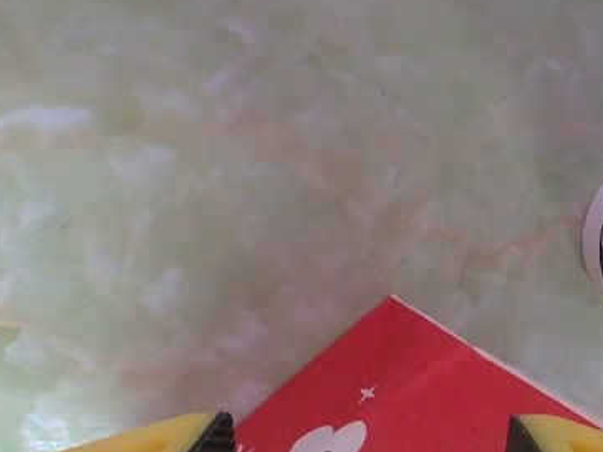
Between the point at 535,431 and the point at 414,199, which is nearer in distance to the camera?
the point at 535,431

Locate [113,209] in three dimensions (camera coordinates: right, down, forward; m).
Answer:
(-0.056, -0.005, 0.201)

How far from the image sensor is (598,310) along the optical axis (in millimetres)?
257

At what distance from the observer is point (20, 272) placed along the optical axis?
0.196 metres

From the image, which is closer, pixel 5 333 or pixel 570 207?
pixel 5 333

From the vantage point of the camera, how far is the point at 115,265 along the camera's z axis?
20.3cm

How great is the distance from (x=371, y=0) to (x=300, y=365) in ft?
0.411

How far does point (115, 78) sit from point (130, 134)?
1.7 centimetres

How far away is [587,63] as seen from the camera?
0.788ft

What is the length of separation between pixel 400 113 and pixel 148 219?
9.0cm

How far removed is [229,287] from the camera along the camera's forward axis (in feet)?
0.702

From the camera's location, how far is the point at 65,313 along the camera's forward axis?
202 millimetres

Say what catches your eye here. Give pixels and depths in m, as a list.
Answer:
- marble-patterned table [163, 53]: 0.199 m

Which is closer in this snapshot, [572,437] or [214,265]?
[572,437]

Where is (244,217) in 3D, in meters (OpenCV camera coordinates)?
(-0.018, -0.003, 0.212)

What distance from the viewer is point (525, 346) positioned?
25.0 centimetres

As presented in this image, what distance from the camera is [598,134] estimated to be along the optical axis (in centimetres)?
24.6

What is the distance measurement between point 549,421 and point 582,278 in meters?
0.188
